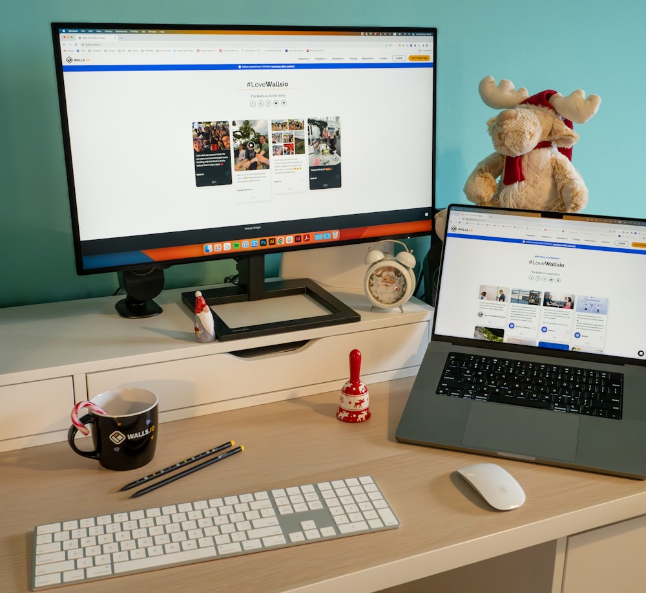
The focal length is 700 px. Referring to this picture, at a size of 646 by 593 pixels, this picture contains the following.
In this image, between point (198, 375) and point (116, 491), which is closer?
point (116, 491)

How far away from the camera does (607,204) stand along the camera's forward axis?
5.85ft

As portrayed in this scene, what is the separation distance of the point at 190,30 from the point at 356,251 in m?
0.49

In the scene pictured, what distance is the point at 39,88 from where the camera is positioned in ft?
3.82

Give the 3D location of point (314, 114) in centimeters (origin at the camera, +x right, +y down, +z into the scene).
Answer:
(-1, -30, 117)

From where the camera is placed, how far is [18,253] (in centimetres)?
123

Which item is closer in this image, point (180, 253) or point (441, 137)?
point (180, 253)

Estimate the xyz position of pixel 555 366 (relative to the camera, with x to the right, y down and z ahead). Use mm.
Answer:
(365, 110, 1098)

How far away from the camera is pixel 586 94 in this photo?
1664 millimetres

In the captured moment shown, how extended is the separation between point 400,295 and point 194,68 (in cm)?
50

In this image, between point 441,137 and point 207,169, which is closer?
point 207,169

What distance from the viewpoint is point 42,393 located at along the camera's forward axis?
977mm

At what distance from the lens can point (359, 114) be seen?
3.93 ft

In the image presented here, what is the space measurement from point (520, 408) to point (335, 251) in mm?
460

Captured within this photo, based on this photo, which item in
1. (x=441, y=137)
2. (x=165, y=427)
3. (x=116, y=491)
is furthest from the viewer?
(x=441, y=137)

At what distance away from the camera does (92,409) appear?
0.92 meters

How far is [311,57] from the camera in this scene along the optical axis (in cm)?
115

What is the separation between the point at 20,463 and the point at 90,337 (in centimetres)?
22

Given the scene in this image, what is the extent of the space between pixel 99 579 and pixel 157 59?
2.37ft

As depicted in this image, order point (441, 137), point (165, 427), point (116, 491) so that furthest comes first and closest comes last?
1. point (441, 137)
2. point (165, 427)
3. point (116, 491)

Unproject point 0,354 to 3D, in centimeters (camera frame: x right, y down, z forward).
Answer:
(-46, 8, 101)

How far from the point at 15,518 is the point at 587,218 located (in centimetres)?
92

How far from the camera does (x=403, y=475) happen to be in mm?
926
